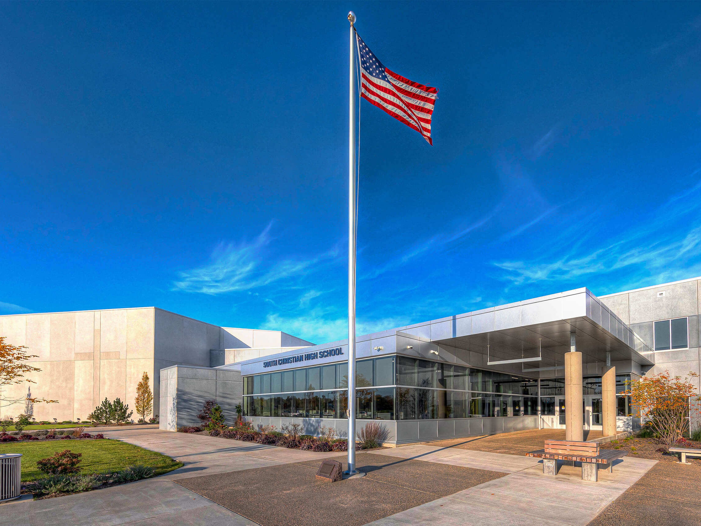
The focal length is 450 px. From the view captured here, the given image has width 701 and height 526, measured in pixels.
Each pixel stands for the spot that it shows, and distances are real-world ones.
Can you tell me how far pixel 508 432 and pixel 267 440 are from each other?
14404mm

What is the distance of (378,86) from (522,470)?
11431 mm

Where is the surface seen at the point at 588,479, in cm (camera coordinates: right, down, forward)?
(581, 530, 1102)

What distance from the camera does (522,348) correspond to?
2181cm

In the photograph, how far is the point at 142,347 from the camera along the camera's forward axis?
158 feet

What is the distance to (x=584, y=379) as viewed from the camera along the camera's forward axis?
30.3 m

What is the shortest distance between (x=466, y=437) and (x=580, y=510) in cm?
1424

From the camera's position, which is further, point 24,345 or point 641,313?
point 24,345

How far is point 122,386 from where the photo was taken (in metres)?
47.4

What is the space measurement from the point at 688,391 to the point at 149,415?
44557 mm

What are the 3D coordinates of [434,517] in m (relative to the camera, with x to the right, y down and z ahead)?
(1.47, 4.48, 7.90)

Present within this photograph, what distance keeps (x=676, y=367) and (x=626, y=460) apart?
14.0m

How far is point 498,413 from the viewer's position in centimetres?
2584

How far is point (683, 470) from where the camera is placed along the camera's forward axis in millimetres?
12786

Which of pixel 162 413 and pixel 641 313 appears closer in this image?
pixel 641 313

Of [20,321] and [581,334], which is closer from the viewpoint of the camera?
[581,334]

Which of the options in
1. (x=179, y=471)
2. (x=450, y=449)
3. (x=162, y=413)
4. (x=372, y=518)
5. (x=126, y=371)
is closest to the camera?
(x=372, y=518)

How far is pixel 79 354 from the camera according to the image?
48.7m

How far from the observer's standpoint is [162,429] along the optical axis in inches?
1304

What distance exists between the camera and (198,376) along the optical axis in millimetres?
33308

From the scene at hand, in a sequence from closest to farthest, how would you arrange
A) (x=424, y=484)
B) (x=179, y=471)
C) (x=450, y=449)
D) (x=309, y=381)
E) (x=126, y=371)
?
(x=424, y=484) < (x=179, y=471) < (x=450, y=449) < (x=309, y=381) < (x=126, y=371)

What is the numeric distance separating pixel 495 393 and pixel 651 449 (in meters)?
9.11

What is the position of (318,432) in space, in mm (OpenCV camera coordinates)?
(-1605, 8529, 22643)
